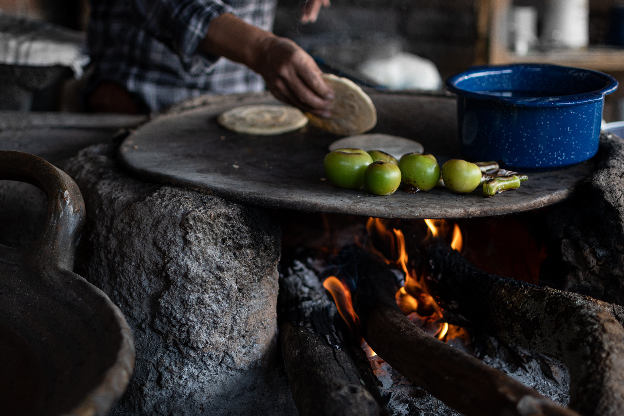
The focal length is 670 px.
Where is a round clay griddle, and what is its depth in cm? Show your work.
Location: (303, 156)
Edges: (120, 149), (580, 179)
Size in pixels = √((580 - 120)² + (179 - 149)²) = 461 px
True size ≈ 66.0 cm
Depth = focal length × true size / size in pixels = 670 × 66.0 / 461 = 95.9 cm
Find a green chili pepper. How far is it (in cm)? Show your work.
Location: (500, 185)
Edges: (483, 190), (519, 179)
Size in pixels = √((519 - 483)² + (190 - 179)²) = 38 px
True size ≈ 4.7 cm
Depth = focal length × true size / size in pixels = 670 × 4.7 / 38 = 82.9 cm
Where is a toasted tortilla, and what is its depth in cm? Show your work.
Location: (263, 119)
Edges: (216, 120), (307, 119)
Size in pixels = √((307 - 216)² + (120 - 119)²) = 91 px
True size ≈ 15.9 cm
Depth = focal length × true size / size in pixels = 670 × 15.9 / 91 = 117.1 cm
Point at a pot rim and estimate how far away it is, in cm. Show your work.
Location: (530, 100)
Edges: (445, 83), (614, 90)
Size in pixels = √((614 - 445)² + (90 - 83)²) = 169 px
True size ≈ 21.5 cm
Depth = focal length × true size / size in pixels = 670 × 21.5 / 169 = 85.2 cm
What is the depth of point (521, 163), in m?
0.896
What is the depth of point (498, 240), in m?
1.032
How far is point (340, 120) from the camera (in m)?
1.081
